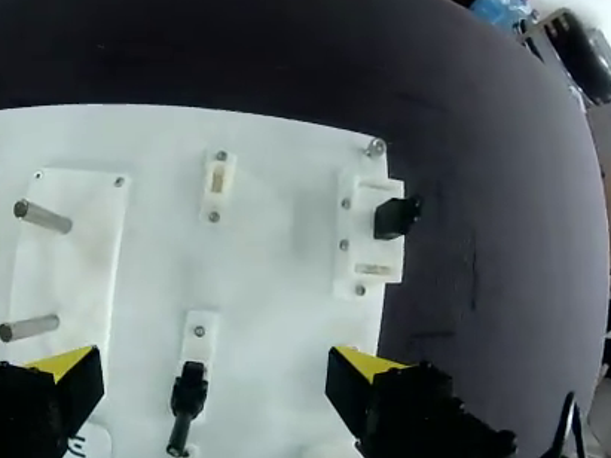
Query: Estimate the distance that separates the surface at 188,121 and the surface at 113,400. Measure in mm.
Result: ~154 mm
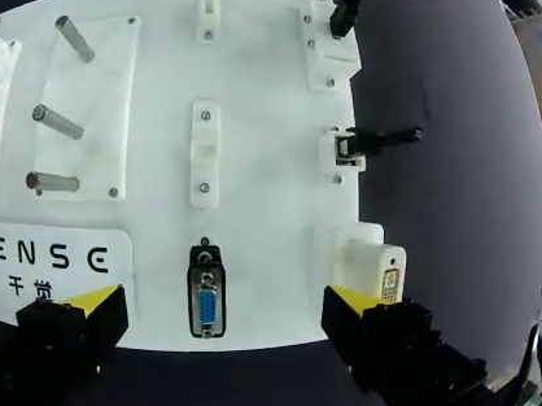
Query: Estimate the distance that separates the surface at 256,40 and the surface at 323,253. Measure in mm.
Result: ~135 mm
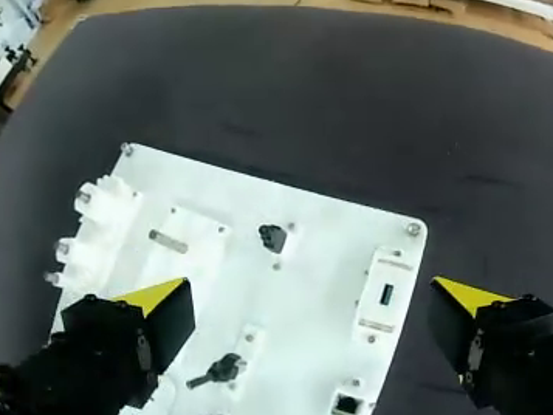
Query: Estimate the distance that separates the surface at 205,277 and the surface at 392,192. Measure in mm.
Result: ~154 mm
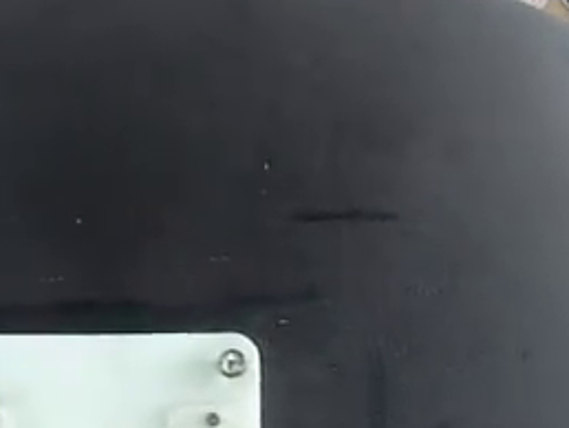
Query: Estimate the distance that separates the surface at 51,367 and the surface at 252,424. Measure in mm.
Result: ~72 mm
